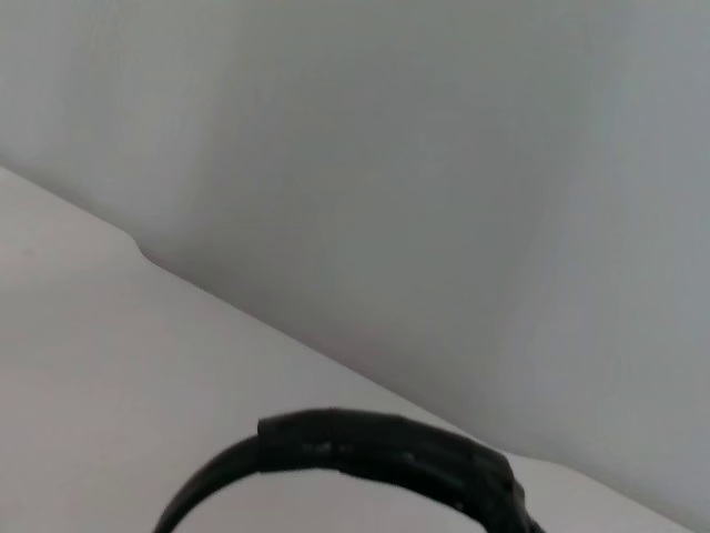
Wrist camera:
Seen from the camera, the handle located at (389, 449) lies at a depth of 5.6in.
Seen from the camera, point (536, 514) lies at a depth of 15.9in.
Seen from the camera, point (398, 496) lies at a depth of 15.1in.
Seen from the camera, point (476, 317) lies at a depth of 18.7in.
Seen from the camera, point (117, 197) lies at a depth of 24.3in.
